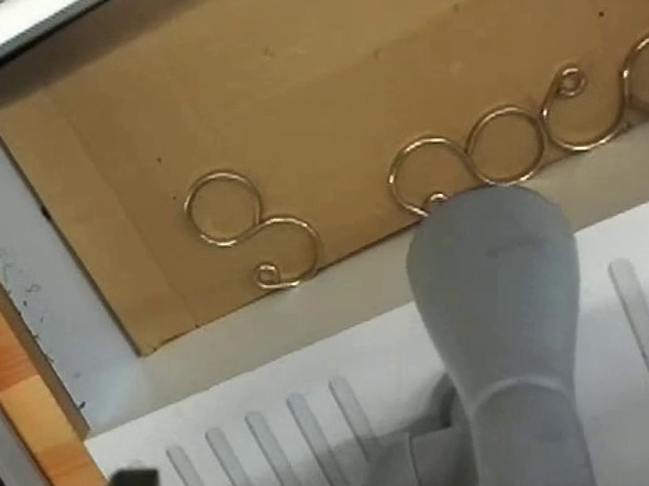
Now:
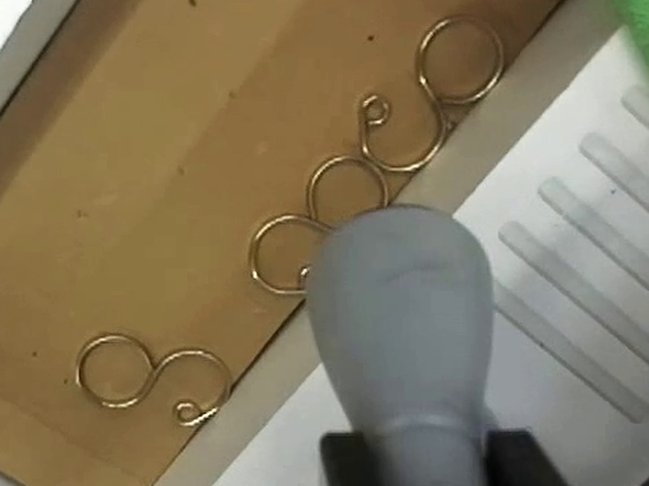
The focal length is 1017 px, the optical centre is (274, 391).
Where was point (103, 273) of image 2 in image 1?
[259, 114]
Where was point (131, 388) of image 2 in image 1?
[228, 230]
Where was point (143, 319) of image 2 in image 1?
[272, 173]
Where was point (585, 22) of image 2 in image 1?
out of view
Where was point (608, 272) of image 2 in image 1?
out of view
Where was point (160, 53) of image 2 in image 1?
out of view
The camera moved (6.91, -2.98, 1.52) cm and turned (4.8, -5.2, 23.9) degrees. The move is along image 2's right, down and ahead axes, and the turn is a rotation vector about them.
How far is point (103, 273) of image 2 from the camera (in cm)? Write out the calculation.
In image 1: (259, 114)
Lens distortion: small
Corrected for the turn = (259, 114) rotated by (-4.8, 5.2, -23.9) degrees = (257, 212)
Disparity in x = 257 − 103 = 154 px
Pixels from centre = 257 − 274 = -17 px
Depth = (focal length × move right − pixels from centre × move ahead) ÷ disparity = (1017 × 6.91 − (-17) × 1.52) ÷ 154 = (7027.47 − (-25.84)) ÷ 154 = 7053.31 ÷ 154 = 45.8 cm
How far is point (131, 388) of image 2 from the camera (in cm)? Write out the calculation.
In image 1: (228, 230)
Lens distortion: small
Corrected for the turn = (228, 230) rotated by (-4.8, 5.2, -23.9) degrees = (275, 327)
Disparity in x = 275 − 131 = 144 px
Pixels from centre = 275 − 274 = 1 px
Depth = (focal length × move right − pixels from centre × move ahead) ÷ disparity = (1017 × 6.91 − 1 × 1.52) ÷ 144 = (7027.47 − 1.52) ÷ 144 = 7025.95 ÷ 144 = 48.8 cm
